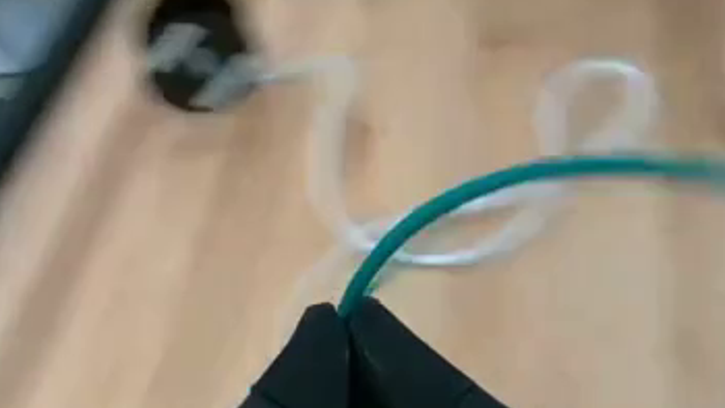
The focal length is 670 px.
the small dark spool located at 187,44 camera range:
14.3 inches
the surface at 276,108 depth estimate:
15.5 inches
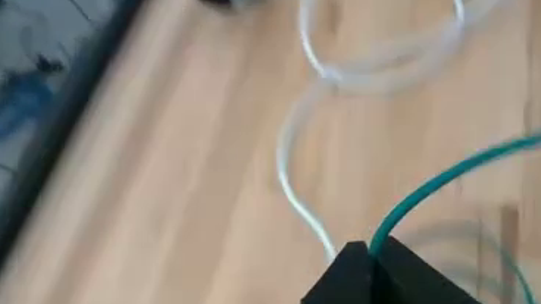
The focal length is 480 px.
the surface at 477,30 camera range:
12.9 inches
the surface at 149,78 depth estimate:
17.3 inches
